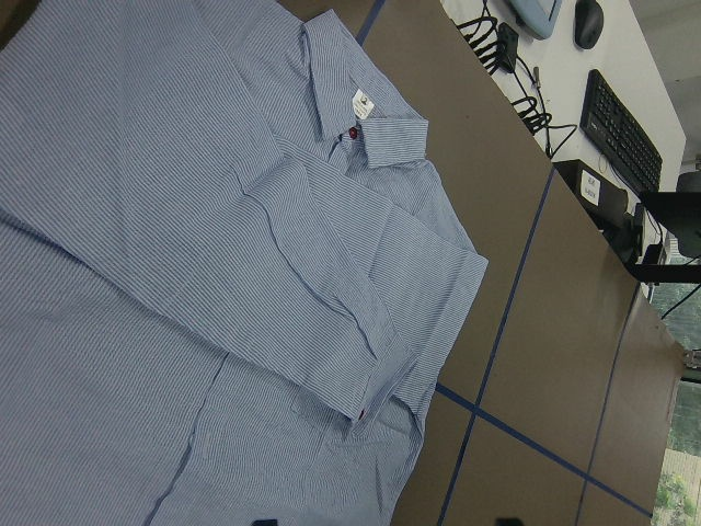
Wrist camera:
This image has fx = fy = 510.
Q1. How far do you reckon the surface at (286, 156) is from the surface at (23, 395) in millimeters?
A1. 275

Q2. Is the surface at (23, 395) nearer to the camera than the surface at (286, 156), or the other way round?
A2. surface at (23, 395)

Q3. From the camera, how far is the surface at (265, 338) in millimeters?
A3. 449

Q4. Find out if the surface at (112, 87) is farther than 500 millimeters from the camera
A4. no

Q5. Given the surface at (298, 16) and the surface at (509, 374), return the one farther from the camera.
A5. surface at (509, 374)

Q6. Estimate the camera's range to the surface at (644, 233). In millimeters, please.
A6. 1261

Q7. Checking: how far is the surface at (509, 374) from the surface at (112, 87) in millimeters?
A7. 620

